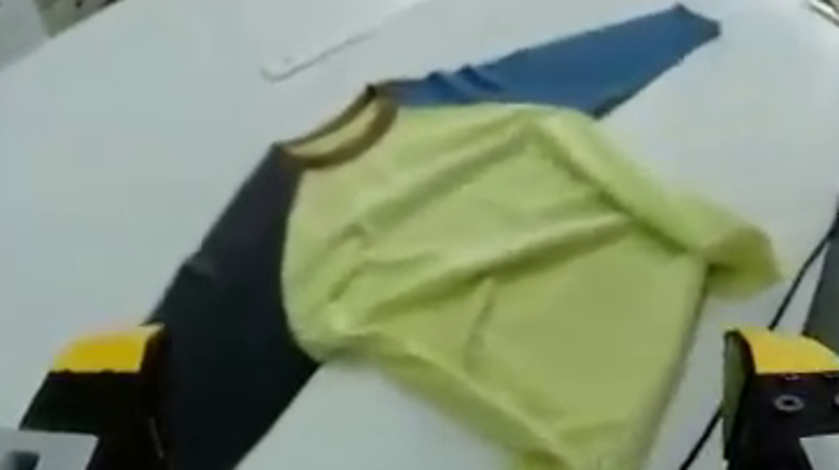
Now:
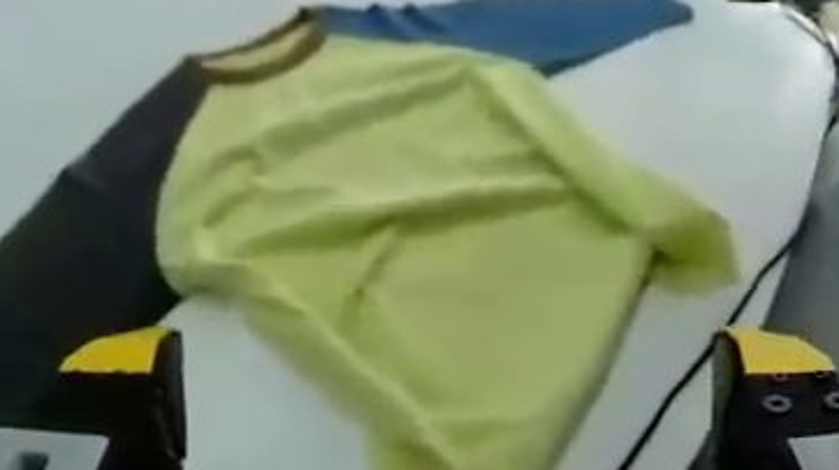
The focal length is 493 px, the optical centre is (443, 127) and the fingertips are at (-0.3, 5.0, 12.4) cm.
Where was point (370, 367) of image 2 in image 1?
[494, 397]
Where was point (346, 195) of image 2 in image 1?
[449, 256]
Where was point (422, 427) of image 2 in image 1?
[543, 438]
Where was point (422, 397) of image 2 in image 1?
[540, 414]
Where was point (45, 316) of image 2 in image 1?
[196, 400]
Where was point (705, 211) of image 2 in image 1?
[748, 228]
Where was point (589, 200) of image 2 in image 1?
[649, 229]
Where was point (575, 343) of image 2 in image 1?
[654, 351]
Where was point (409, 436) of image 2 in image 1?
[533, 447]
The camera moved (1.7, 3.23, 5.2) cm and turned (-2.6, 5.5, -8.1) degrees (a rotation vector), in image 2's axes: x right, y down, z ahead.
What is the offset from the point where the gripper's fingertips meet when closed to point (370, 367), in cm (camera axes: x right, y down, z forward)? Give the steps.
In image 1: (494, 397)
Lens distortion: too large to triangulate
Estimated depth ≈ 19.7 cm
Right of the camera ≈ -3.2 cm
Down from the camera ≈ 10.6 cm
Offset = (right, down, depth) − fingertips = (-3.2, 10.6, 19.7) − (-0.3, 5.0, 12.4) = (-2.9, 5.6, 7.3) cm
Would the fingertips close on that exact spot? no
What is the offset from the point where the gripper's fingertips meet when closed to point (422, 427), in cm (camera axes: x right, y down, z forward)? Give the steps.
In image 1: (543, 438)
Lens distortion: too large to triangulate
Estimated depth ≈ 18.0 cm
Right of the camera ≈ -0.9 cm
Down from the camera ≈ 12.7 cm
Offset = (right, down, depth) − fingertips = (-0.9, 12.7, 18.0) − (-0.3, 5.0, 12.4) = (-0.6, 7.7, 5.6) cm
Would the fingertips close on that exact spot? no
